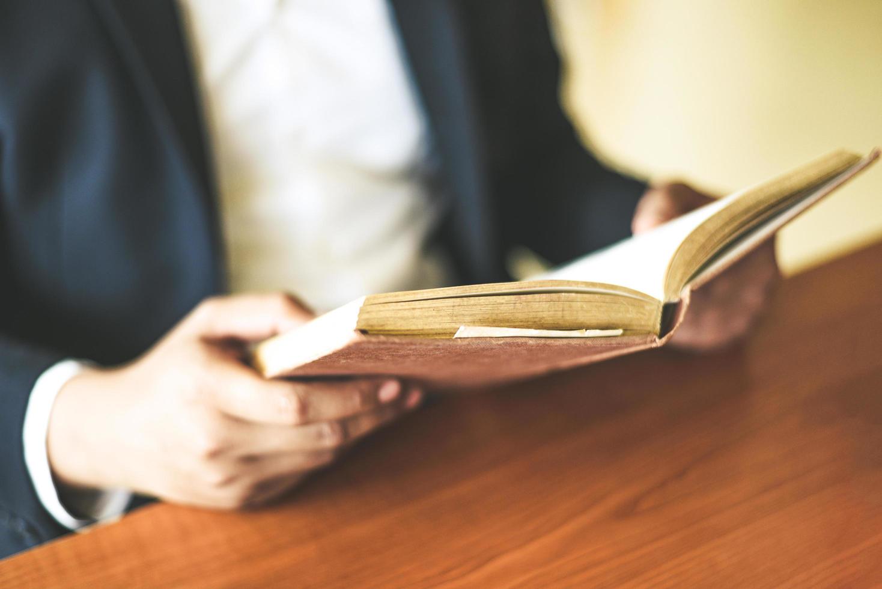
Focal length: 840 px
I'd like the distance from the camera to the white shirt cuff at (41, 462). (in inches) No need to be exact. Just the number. 16
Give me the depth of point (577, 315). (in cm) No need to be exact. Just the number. 29
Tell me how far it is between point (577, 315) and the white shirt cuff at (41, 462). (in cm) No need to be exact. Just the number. 27
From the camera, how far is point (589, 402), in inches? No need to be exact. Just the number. 18
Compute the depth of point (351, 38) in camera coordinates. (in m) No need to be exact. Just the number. 0.59
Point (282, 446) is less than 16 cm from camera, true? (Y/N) N
